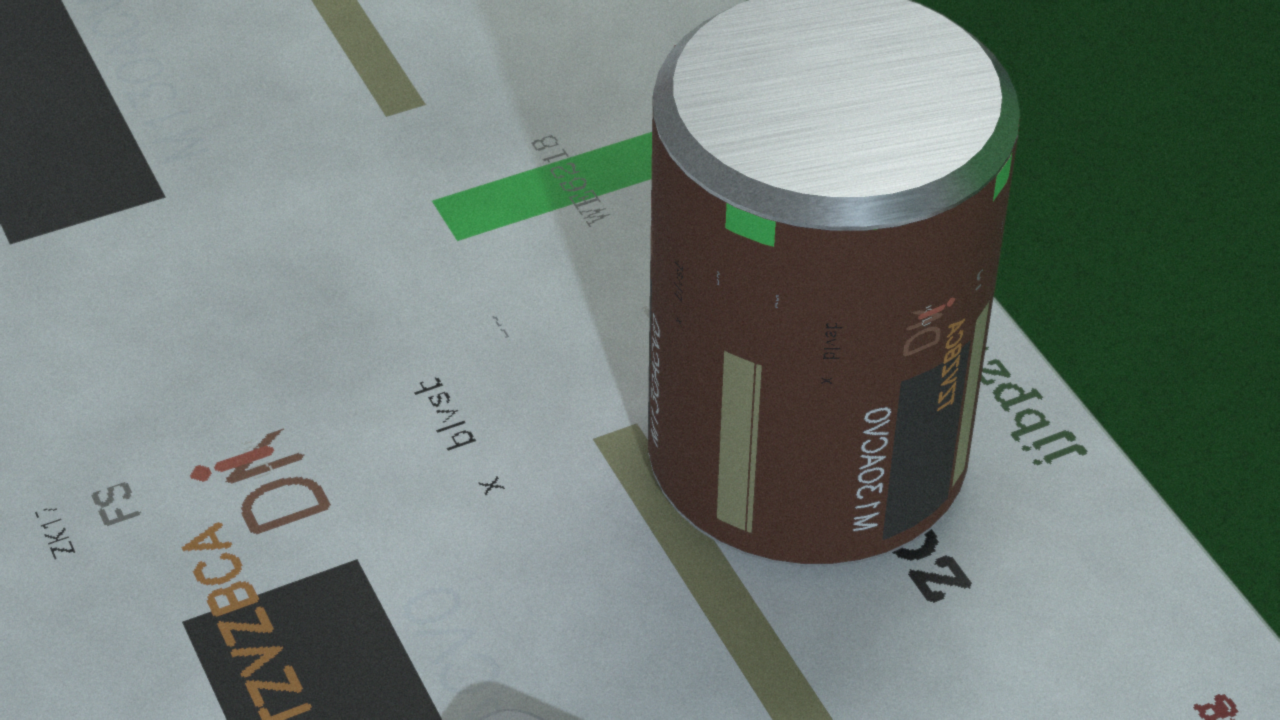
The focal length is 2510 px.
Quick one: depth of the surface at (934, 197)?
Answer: approximately 19.1 in
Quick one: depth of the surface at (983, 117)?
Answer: approximately 19.6 in
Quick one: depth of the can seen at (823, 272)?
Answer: approximately 19.3 in
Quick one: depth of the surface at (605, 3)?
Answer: approximately 27.6 in
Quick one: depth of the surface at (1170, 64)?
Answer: approximately 83.0 in
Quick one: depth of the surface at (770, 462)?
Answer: approximately 20.9 in
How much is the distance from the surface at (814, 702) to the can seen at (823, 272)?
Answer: approximately 3.9 in
